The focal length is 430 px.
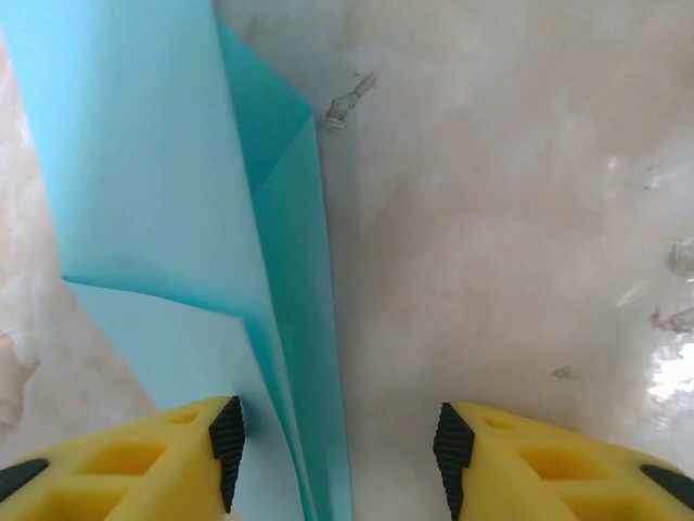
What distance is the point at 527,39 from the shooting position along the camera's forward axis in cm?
7.7

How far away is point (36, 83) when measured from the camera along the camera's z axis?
0.12 metres

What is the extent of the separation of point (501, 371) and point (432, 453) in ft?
0.08

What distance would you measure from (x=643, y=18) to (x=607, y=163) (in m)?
0.02

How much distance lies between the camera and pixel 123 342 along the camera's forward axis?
0.422ft

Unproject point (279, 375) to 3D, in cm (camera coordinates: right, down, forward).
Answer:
(-1.4, 2.5, 9.7)

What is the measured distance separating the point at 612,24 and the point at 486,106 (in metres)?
0.02

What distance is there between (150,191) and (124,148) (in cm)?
1.4

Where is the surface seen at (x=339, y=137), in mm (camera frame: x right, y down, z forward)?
(0, -28, 94)

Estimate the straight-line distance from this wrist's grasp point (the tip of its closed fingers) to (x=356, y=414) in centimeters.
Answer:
0.9

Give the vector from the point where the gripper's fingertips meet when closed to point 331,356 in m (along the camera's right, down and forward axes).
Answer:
(-0.003, -0.013, 0.007)

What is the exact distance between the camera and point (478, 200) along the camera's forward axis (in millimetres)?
85

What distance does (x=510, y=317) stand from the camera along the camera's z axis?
86 millimetres

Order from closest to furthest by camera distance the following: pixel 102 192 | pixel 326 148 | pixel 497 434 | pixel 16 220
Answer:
pixel 497 434
pixel 326 148
pixel 102 192
pixel 16 220

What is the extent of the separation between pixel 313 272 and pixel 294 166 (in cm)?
2.4

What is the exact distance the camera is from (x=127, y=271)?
0.12 m

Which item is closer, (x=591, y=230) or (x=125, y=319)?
(x=591, y=230)

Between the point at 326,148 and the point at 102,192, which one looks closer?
the point at 326,148

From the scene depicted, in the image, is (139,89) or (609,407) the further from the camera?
(139,89)

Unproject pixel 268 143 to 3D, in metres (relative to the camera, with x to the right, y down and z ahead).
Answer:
(-0.016, -0.027, 0.095)

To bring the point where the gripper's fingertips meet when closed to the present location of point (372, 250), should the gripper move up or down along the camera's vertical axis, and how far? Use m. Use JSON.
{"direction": "up", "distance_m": 0.037}

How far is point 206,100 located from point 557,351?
0.09m

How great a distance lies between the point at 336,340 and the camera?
102 mm

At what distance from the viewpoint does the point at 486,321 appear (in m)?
0.09

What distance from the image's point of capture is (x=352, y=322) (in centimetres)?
9.9

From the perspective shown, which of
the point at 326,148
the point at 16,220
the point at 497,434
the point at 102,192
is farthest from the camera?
the point at 16,220

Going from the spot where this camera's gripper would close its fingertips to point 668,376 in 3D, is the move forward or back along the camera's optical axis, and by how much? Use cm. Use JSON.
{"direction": "back", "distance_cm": 1.7}
